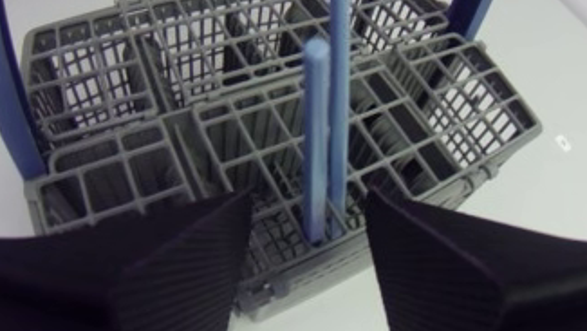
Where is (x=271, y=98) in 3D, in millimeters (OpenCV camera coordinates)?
(-9, -26, 161)

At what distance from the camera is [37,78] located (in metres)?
0.152

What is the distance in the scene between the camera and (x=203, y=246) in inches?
3.54

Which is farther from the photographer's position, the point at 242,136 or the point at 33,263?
the point at 242,136

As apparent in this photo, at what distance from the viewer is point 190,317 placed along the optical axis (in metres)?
0.085

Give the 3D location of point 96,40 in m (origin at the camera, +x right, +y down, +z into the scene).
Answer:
(-0.089, -0.052, 0.163)

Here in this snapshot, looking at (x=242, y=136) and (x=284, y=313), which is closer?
(x=242, y=136)

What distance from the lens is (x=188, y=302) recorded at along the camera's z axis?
0.275 feet

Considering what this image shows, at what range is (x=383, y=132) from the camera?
0.548ft

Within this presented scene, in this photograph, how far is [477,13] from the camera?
0.183m

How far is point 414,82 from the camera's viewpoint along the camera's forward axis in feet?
0.606

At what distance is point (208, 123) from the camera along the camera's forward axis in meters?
0.151

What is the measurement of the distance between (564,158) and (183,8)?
35.4cm

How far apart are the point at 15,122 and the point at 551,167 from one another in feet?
1.275

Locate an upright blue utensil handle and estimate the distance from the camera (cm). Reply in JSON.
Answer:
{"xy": [316, 113], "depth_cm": 10.2}

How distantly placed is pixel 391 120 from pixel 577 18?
0.543m

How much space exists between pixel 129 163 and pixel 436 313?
5.04 inches

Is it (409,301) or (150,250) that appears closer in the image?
(150,250)
